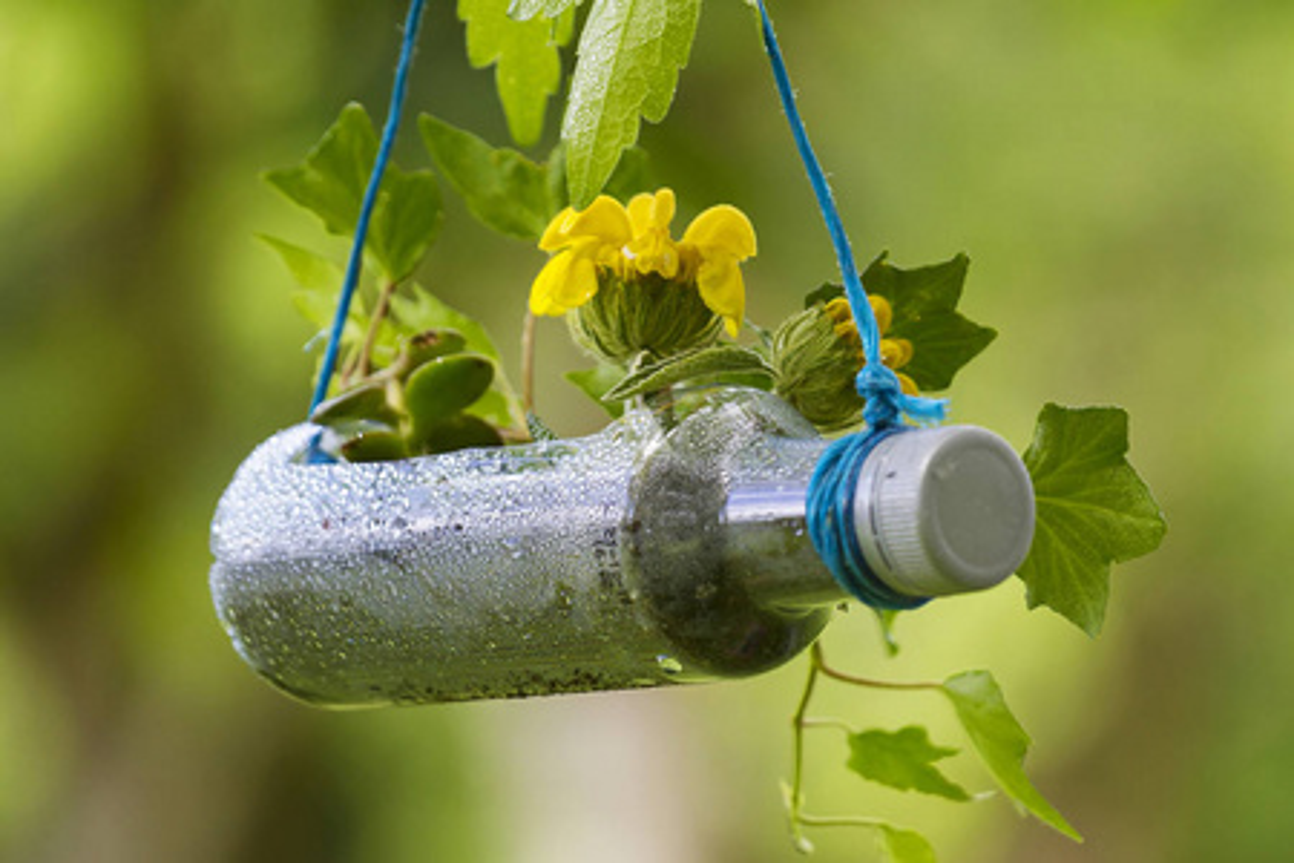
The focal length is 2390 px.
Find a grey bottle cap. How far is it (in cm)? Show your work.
Position in the image: (944, 510)
Endpoints: (855, 519), (1030, 501)
Size in the image = √((1030 − 855)² + (519 − 501)²) = 176 px
Real size ≈ 2.8 cm
Distance = focal length × real size / size in the image = 2390 × 2.8 / 176 = 38.0 cm
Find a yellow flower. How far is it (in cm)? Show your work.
Position in the image: (645, 254)
Endpoints: (542, 248), (754, 251)
Size in the image = √((754 − 542)² + (251 − 248)²) = 212 px
Real size ≈ 4.1 cm
Distance = focal length × real size / size in the image = 2390 × 4.1 / 212 = 46.2 cm
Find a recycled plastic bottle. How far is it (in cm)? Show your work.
Position in the image: (585, 556)
Endpoints: (217, 596), (1028, 504)
Size in the image = √((1028 − 217)² + (596 − 504)²) = 816 px
Real size ≈ 14.8 cm
Distance = focal length × real size / size in the image = 2390 × 14.8 / 816 = 43.3 cm
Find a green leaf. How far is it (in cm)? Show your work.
Position in the image: (1085, 510)
Endpoints: (1082, 628), (1088, 409)
Size in the image = √((1088 − 1082)² + (628 − 409)²) = 219 px
Real size ≈ 4.3 cm
Distance = focal length × real size / size in the image = 2390 × 4.3 / 219 = 46.9 cm
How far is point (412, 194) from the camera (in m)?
0.561
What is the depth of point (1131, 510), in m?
0.469
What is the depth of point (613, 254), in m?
0.459
